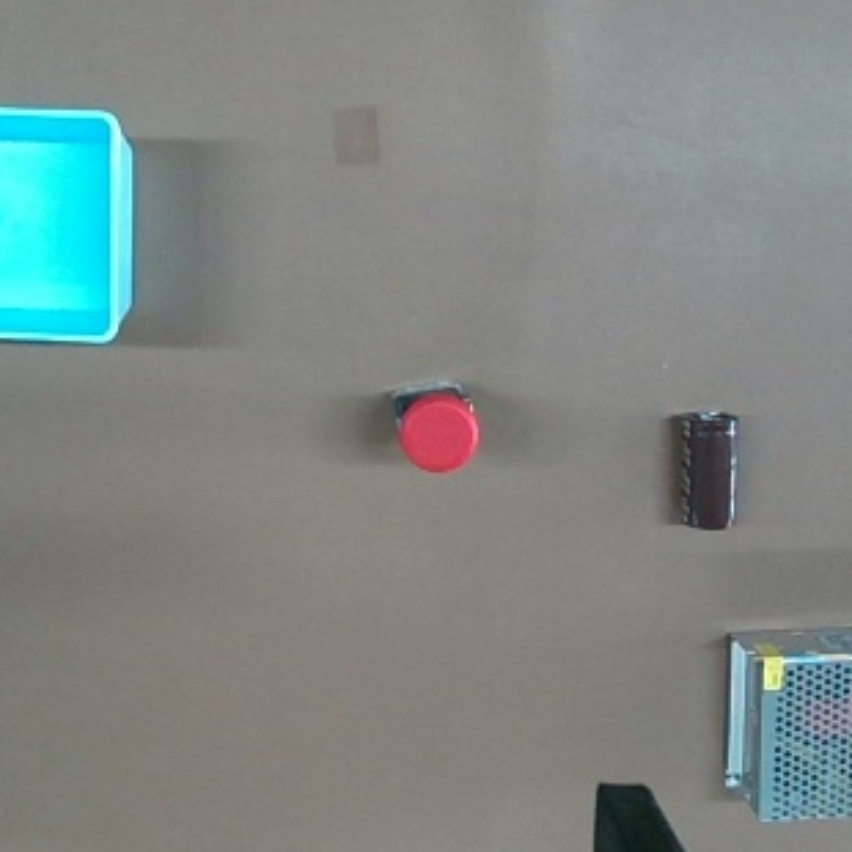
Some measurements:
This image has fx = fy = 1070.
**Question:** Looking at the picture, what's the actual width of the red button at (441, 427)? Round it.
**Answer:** About 4 centimeters.

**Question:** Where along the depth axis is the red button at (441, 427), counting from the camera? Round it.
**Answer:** About 52 centimeters.

